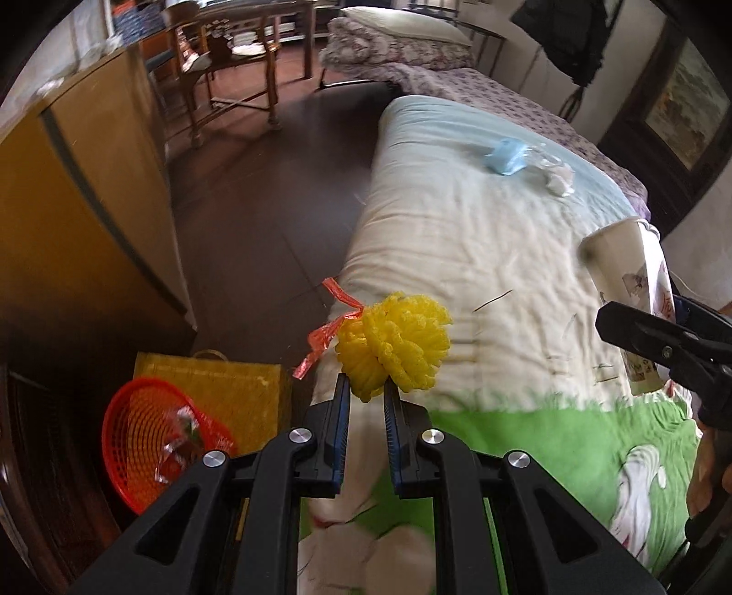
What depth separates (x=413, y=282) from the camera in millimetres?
191

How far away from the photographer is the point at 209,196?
888 mm

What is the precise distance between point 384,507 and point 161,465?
44.6 centimetres

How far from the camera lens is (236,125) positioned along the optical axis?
1120 millimetres

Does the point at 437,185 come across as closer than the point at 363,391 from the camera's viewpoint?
No

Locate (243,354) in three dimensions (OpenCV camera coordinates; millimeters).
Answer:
(-317, 111, 670)

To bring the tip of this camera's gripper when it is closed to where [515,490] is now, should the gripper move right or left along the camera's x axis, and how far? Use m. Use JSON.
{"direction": "right", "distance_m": 0.038}

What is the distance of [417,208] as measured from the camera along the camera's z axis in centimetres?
22.6

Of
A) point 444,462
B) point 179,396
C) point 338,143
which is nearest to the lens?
point 444,462

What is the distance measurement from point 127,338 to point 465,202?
0.73m

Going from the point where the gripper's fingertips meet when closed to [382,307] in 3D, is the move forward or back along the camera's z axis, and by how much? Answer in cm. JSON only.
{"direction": "back", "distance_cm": 2.2}

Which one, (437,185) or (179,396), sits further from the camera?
(179,396)

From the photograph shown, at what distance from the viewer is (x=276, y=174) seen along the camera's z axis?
959mm

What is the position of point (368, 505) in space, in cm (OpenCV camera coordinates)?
(0.1, 9.4, 11.3)

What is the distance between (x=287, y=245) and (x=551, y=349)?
783 millimetres

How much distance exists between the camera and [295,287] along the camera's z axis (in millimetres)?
760

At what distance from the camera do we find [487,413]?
5.12 inches

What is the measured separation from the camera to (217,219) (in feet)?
2.77

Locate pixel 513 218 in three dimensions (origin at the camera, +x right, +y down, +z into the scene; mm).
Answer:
(142, -90, 236)

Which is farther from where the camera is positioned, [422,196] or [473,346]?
[422,196]

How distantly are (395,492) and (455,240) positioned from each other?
0.628 ft

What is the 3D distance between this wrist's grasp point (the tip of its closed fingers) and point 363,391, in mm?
24

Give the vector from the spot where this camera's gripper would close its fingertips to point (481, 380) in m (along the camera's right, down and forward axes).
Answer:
(0.064, 0.004, 0.016)

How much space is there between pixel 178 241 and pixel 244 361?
20.55 inches

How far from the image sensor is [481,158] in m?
0.28

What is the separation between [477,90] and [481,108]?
1.616 ft

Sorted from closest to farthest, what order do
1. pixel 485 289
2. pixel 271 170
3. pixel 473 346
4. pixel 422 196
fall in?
pixel 473 346
pixel 485 289
pixel 422 196
pixel 271 170
